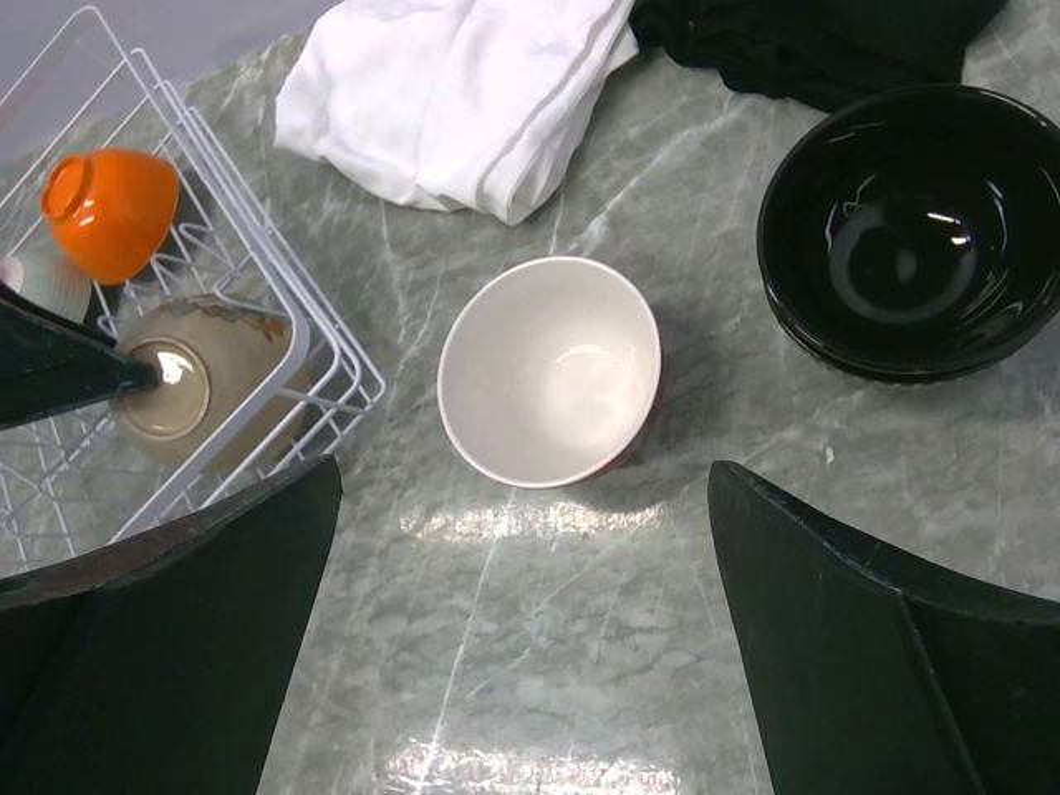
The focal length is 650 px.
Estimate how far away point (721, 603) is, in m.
0.313
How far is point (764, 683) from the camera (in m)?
0.111
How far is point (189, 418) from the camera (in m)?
0.352
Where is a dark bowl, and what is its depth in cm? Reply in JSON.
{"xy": [910, 231], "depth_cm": 27.8}
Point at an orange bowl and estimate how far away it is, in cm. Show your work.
Location: (110, 211)
Opposite edges: (39, 197), (169, 230)
Size in pixels = sqrt((169 - 39)^2 + (230 - 197)^2) = 134 px
Actual size ≈ 10.2 cm
Depth = focal length * actual size / size in pixels = 650 * 10.2 / 134 = 49.5 cm
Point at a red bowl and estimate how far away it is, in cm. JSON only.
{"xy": [550, 370], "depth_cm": 37.3}
